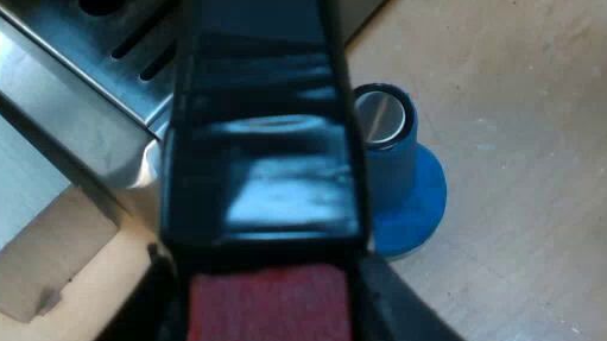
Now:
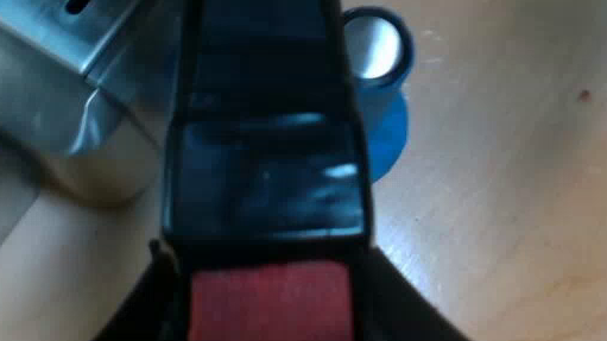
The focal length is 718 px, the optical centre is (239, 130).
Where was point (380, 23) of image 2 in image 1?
[388, 97]
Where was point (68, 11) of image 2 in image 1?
[142, 78]
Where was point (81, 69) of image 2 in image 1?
[145, 121]
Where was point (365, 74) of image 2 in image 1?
[373, 138]
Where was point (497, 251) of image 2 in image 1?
[526, 331]
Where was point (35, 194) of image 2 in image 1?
[114, 229]
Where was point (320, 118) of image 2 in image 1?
moved
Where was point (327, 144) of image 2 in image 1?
moved
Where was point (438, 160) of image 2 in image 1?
[477, 238]
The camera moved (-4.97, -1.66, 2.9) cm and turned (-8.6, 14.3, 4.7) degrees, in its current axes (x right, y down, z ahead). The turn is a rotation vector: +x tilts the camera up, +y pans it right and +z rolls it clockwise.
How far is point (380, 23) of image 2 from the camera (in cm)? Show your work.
In image 1: (388, 97)
Lens distortion: small
With the camera's turn undone = (388, 97) rotated by (8.6, -14.3, -4.7) degrees = (200, -16)
Parallax in x = 200 − 380 = -180 px
Pixels from centre = 200 − 239 = -39 px
Depth = (focal length × move right − pixels from centre × move ahead) / parallax = (718 × (-4.97) − (-39) × 2.9) / (-180) = (-3568.46 − (-113.1)) / (-180) = -3455.36 / (-180) = 19.2 cm
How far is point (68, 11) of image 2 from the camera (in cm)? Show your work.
In image 1: (142, 78)
Lens distortion: small
With the camera's turn undone = (142, 78) rotated by (8.6, -14.3, -4.7) degrees = (-65, -24)
Parallax in x = -65 − 68 = -133 px
Pixels from centre = -65 − 239 = -304 px
Depth = (focal length × move right − pixels from centre × move ahead) / parallax = (718 × (-4.97) − (-304) × 2.9) / (-133) = (-3568.46 − (-881.6)) / (-133) = -2686.86 / (-133) = 20.2 cm
